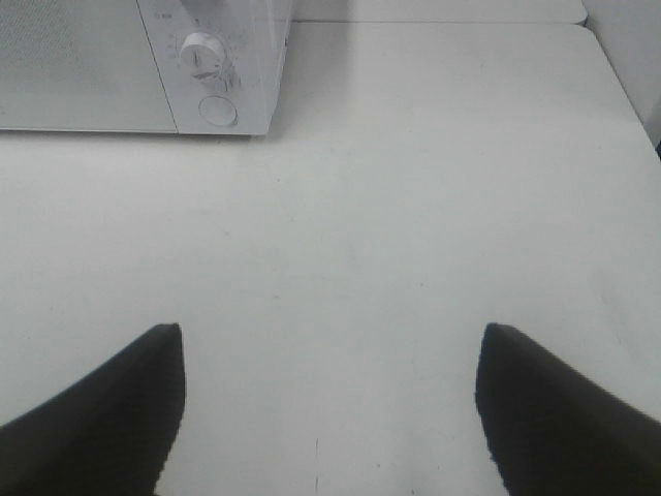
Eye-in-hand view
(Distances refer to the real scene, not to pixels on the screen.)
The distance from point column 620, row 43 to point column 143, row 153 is 55.0 cm.
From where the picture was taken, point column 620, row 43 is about 60.3 cm away.
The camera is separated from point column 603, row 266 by 44.1 cm.
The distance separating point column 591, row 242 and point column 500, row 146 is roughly 13.5 cm.
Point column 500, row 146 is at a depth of 53.4 cm.
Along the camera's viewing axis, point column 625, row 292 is 42.4 cm out.
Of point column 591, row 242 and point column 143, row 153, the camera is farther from point column 143, row 153.
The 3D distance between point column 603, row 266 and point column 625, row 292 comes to 2.8 cm.
